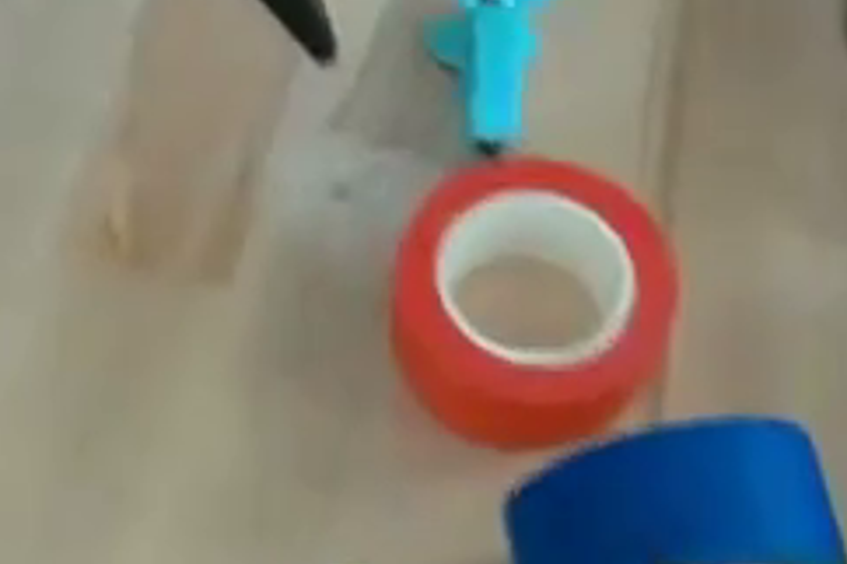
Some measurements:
### Would the red tape roll go between two walls 12 centimeters apart?
yes

